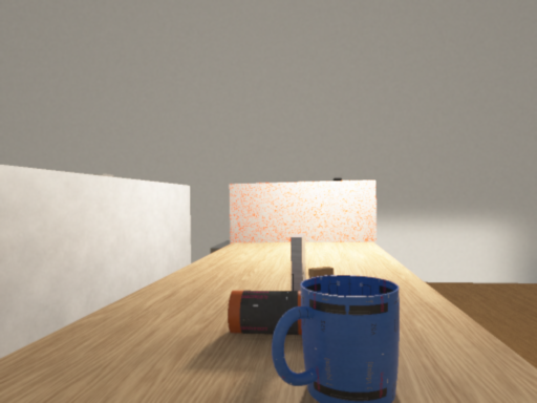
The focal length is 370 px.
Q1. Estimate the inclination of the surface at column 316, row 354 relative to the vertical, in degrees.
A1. 3

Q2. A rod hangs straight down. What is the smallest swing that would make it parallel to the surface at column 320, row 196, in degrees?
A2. 0

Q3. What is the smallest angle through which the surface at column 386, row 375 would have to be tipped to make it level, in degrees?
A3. 86

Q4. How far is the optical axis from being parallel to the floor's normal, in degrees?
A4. 90

